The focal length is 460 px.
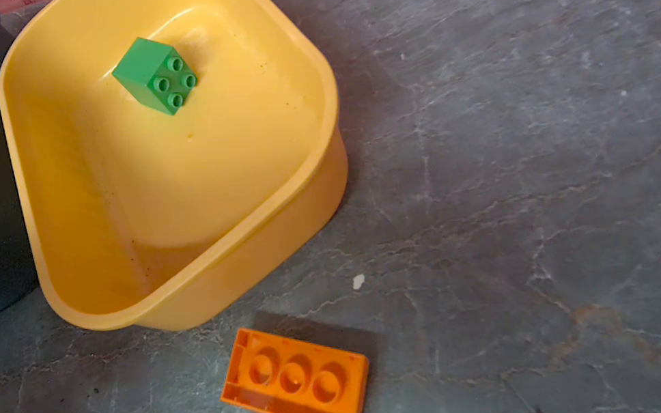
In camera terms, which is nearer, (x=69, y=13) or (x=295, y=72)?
(x=295, y=72)

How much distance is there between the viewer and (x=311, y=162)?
18.6 cm

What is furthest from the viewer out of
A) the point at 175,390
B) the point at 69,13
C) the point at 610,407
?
the point at 69,13

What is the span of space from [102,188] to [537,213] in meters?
0.26

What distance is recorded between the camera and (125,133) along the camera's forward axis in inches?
12.36

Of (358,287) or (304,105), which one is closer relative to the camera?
(358,287)

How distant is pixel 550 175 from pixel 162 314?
0.19m

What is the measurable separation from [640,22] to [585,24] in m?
0.02

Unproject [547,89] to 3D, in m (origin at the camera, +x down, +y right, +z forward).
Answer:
(-0.056, 0.108, 0.241)

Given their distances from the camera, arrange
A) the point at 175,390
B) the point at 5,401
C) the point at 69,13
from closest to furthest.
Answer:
the point at 175,390
the point at 5,401
the point at 69,13

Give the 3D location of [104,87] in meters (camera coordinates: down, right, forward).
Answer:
(-0.087, -0.176, 0.338)

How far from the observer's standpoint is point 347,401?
0.20 metres

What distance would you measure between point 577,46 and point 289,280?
0.608ft

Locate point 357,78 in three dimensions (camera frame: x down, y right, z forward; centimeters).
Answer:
(-7.3, 1.5, 27.9)

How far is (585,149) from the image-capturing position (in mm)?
225

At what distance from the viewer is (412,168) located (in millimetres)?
246

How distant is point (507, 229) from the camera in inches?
8.69

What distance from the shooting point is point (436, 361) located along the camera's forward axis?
208 mm

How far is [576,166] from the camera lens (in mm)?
223

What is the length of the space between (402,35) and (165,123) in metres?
0.17

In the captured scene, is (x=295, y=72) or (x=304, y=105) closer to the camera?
(x=295, y=72)

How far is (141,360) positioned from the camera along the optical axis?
24.8 cm
